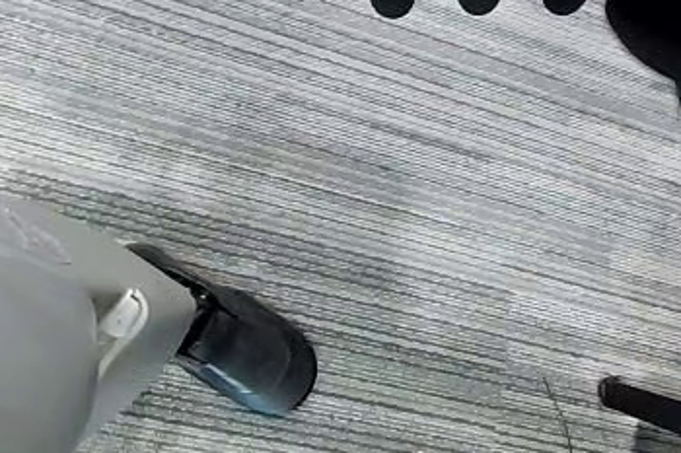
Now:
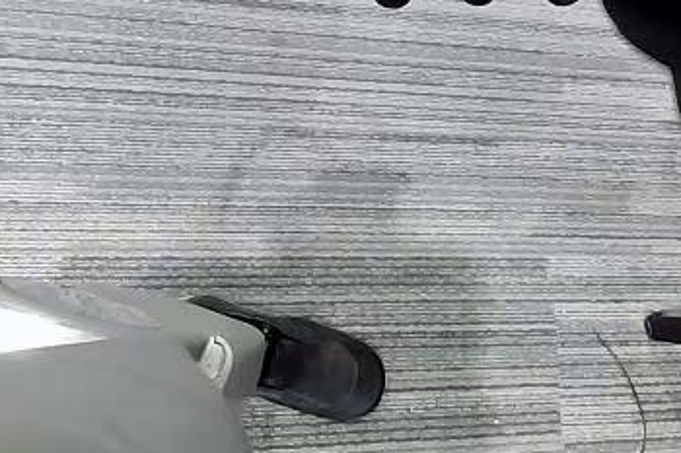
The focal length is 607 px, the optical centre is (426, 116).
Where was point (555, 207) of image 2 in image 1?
[533, 241]
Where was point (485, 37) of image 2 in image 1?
[502, 49]
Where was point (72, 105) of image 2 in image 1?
[61, 13]
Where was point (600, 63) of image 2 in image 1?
[613, 104]
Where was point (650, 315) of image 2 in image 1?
[606, 378]
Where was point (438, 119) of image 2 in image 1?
[435, 121]
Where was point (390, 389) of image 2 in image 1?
[317, 391]
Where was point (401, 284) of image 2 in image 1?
[356, 283]
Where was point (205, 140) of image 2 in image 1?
[190, 83]
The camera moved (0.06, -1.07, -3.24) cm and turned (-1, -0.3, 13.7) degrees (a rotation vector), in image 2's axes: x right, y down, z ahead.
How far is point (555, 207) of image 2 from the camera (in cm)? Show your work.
Match in image 1: (533, 241)
Lens distortion: small
Without the rotation = (533, 241) rotated by (1, 0.3, -13.7) degrees = (561, 201)
Parallax in x = 561 - 555 = 6 px, too small to triangulate
Depth ≈ 59.7 cm
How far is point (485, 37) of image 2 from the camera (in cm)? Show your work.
Match in image 1: (502, 49)
Lens distortion: small
Without the rotation = (502, 49) rotated by (1, 0.3, -13.7) degrees = (486, 22)
Parallax in y = 22 - 37 = -15 px
Pixels from centre = 22 - 116 = -94 px
Depth = (focal length · move down - pixels from centre · move ahead) / parallax = (607 · (-1.07) - (-94) · (-3.24)) / (-15) = (-649.49 - 304.56) / (-15) = -954.05 / (-15) = 63.6 cm
